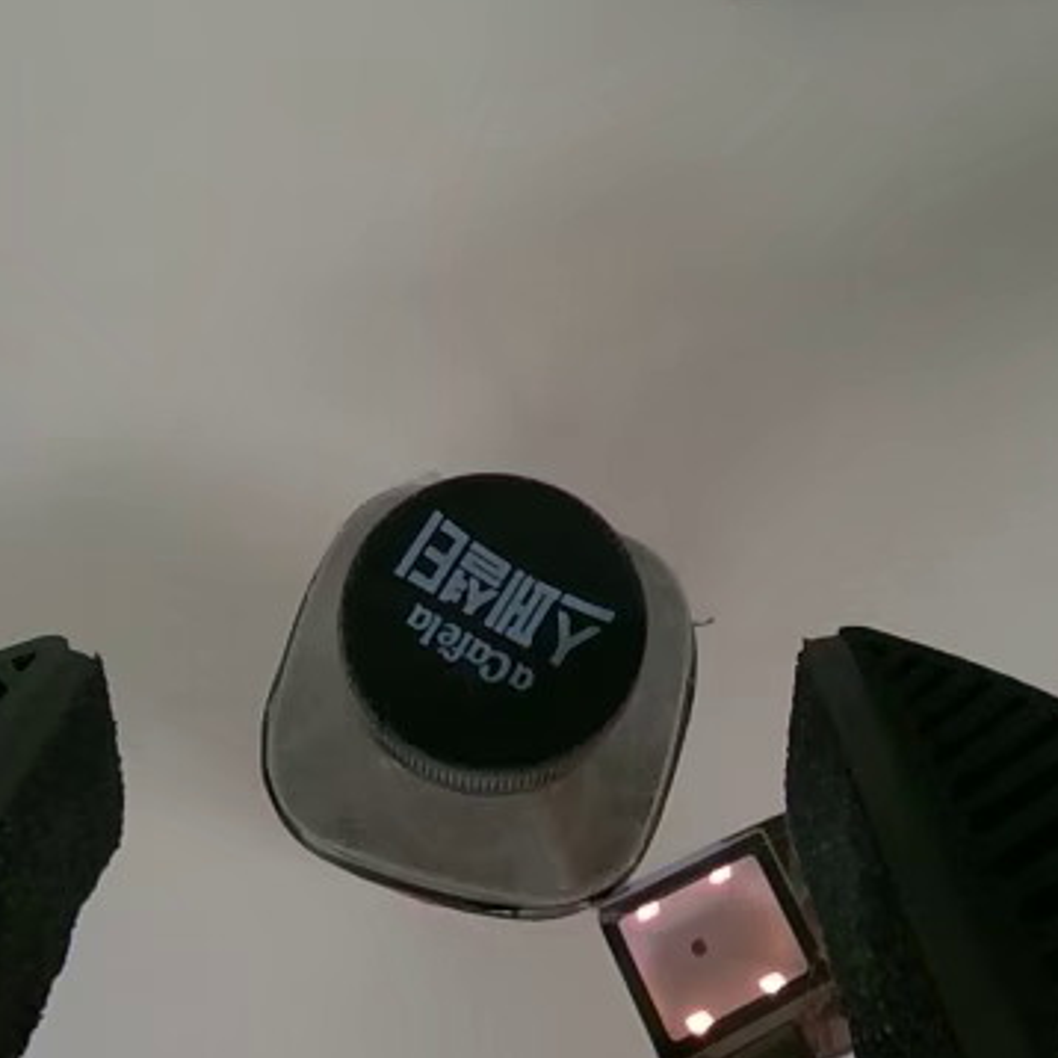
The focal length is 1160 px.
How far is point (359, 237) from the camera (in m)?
0.34
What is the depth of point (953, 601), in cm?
32.4
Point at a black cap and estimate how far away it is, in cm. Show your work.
Pixel: (495, 622)
Edges: (381, 735), (599, 517)
Apparent size = sqrt((599 - 381)^2 + (735 - 517)^2) = 308 px
Actual size ≈ 3.9 cm
Depth = focal length * actual size / apparent size = 1160 * 3.9 / 308 = 14.7 cm
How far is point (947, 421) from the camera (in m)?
0.34
